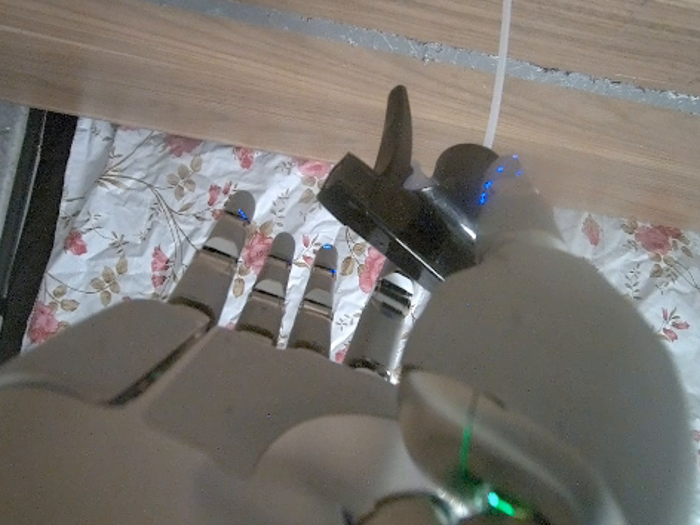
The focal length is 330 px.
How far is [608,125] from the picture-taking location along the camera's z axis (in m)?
0.330

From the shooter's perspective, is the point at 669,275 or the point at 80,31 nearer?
the point at 80,31

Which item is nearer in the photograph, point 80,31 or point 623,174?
point 80,31

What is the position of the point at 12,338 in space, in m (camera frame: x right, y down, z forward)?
(-0.497, 0.105, 0.483)

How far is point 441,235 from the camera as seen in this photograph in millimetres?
121

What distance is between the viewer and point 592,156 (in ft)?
1.273

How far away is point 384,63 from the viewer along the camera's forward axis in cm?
29.0

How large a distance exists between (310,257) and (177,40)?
11.39 inches

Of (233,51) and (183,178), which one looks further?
(183,178)

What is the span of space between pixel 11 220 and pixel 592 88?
2.486 feet

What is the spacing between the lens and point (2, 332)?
48.6 cm

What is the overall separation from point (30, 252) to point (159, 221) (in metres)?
0.201

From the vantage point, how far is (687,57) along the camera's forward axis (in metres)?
0.242

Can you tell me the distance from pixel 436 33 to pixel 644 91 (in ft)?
0.601

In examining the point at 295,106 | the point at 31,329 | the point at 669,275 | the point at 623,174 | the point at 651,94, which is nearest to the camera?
the point at 651,94

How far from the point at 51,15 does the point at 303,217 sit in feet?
1.045

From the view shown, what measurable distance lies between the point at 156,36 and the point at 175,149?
23.5cm

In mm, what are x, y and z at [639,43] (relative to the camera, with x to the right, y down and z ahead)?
(203, -141, 238)

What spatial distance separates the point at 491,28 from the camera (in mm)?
243

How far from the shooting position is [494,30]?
24.4cm

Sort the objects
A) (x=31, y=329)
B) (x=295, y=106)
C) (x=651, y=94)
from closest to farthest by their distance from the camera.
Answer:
(x=651, y=94) → (x=295, y=106) → (x=31, y=329)

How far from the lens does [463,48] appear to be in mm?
263

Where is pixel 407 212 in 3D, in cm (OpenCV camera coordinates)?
(2.1, -1.6, 12.1)
